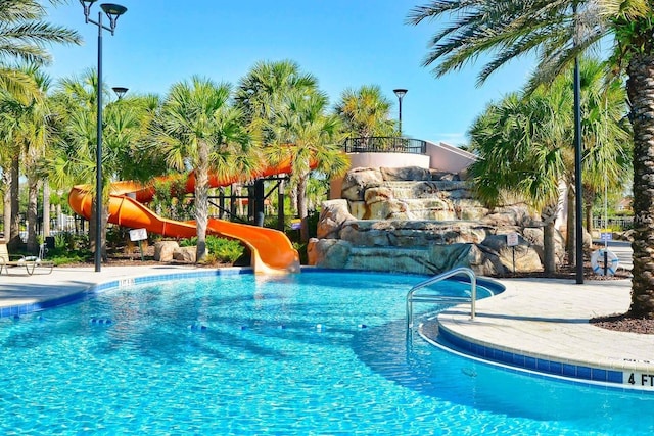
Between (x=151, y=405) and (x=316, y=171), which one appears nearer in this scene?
(x=151, y=405)

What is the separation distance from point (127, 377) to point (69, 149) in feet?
47.9

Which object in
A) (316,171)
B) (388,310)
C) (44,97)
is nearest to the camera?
(388,310)

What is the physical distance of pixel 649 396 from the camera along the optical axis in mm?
5840

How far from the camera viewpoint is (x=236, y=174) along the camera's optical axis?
1973cm

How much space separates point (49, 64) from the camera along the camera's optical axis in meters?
15.6

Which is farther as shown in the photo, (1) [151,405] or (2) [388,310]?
(2) [388,310]

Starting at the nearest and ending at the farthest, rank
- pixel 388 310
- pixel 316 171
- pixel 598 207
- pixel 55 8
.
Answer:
pixel 388 310, pixel 55 8, pixel 316 171, pixel 598 207

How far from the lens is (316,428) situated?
5.26 m

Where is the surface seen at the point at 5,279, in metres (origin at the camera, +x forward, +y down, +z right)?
(14.26, 1.46, -7.63)

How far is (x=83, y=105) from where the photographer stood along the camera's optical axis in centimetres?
2394

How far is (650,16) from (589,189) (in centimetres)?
1464

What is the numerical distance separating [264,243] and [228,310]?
891 cm

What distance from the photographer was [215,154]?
1909cm

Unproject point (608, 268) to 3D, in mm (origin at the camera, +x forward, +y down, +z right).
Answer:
(14648, 1222, 6871)

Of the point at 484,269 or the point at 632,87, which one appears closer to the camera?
the point at 632,87

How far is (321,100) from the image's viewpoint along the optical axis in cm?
2433

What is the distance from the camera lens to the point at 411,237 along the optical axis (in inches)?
763

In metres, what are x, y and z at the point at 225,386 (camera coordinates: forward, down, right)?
(6.50, 1.83, -1.10)

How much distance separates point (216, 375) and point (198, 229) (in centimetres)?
1311

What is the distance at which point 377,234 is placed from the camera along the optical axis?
19953mm

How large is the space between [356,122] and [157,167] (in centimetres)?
1726

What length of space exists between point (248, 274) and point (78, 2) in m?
8.93
